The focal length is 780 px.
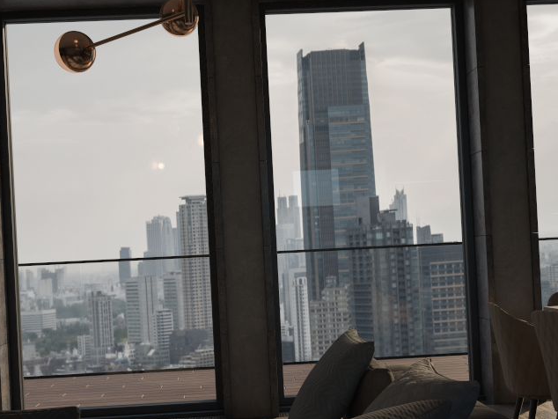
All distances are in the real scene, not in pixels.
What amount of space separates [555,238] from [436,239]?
0.91 m

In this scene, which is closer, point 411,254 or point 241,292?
point 241,292

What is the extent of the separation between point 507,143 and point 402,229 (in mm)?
961

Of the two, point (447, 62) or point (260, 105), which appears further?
point (447, 62)

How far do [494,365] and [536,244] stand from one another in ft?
3.00

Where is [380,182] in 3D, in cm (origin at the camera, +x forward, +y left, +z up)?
(583, -76, 20)

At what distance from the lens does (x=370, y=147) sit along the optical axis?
5844 millimetres

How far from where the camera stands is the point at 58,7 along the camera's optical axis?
5701 millimetres

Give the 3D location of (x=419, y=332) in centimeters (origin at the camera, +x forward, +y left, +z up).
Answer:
(577, -105, -92)

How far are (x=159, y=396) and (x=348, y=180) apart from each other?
2.12 metres

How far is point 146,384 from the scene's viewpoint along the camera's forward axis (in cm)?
562

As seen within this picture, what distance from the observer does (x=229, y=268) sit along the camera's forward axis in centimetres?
545

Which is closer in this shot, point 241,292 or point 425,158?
point 241,292

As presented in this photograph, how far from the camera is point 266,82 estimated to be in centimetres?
579

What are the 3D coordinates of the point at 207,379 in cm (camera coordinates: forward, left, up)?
(565, 53, -125)

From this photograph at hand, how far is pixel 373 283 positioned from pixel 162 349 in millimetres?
1637

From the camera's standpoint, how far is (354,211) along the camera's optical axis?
5.81 meters

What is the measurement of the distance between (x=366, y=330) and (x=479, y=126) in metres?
1.68

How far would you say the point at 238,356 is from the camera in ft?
17.8

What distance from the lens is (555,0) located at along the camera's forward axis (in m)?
5.99

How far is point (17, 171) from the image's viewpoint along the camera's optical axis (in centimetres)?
567
